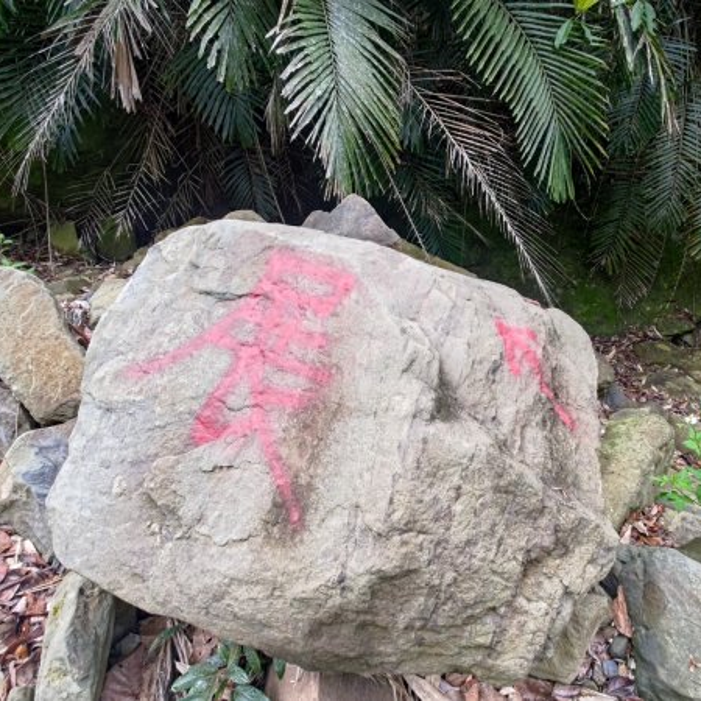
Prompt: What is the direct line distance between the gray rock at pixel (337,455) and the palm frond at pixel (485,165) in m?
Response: about 1.34m

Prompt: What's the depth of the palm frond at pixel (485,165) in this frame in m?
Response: about 2.30m

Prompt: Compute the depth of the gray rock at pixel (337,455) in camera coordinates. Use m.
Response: about 1.19m

